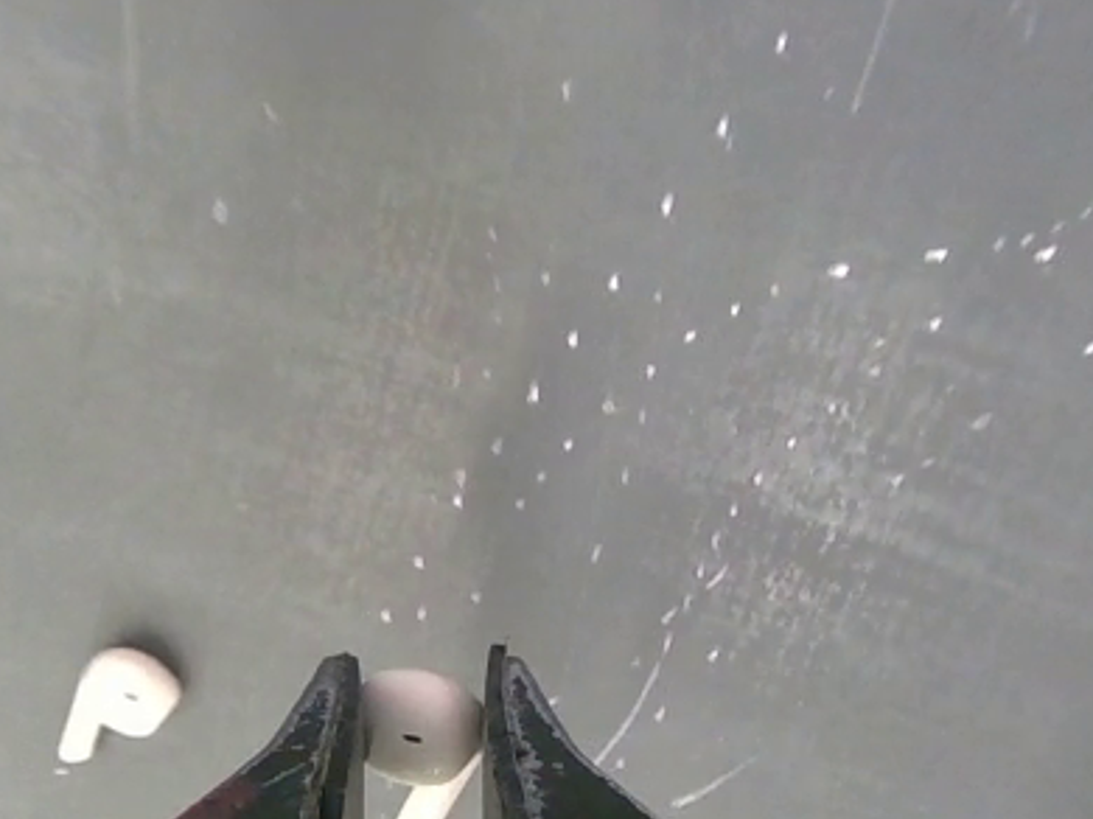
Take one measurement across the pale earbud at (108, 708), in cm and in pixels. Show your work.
Physical span ≈ 1.8 cm
Edge pixels: (73, 697), (159, 724)
Apparent span = √((159 − 73)² + (724 − 697)²) = 90 px
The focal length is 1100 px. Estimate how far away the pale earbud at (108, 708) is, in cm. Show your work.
Depth = focal length × physical span ÷ apparent span = 1100 × 1.8 ÷ 90 = 22.0 cm
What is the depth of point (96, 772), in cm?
22.9
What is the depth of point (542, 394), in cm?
19.7
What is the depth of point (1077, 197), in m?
0.177
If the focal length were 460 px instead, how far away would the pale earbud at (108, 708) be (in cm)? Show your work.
Depth = focal length × physical span ÷ apparent span = 460 × 1.8 ÷ 90 = 9.2 cm
